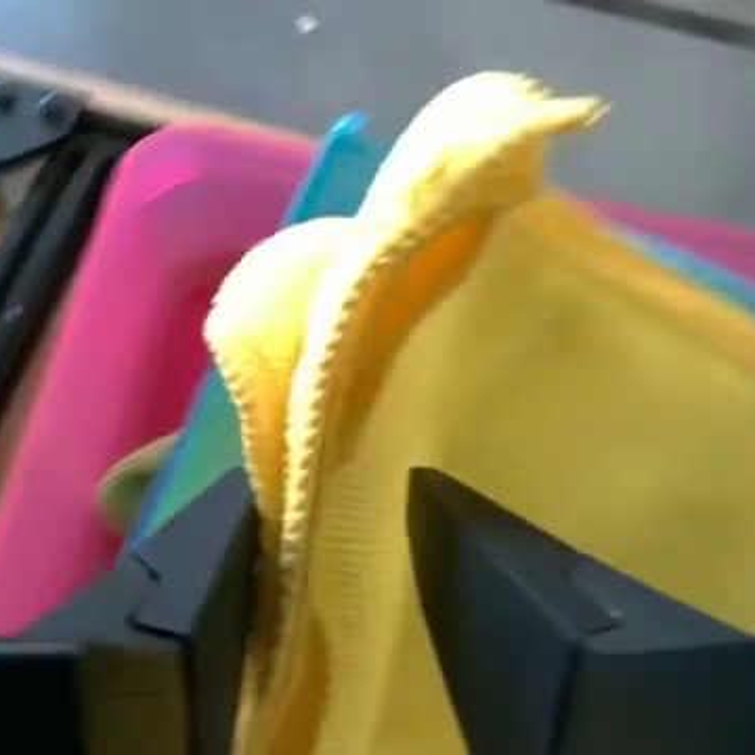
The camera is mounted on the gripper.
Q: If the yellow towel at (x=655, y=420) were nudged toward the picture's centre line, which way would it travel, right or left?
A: left
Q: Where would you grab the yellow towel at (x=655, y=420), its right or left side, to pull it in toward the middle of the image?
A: left
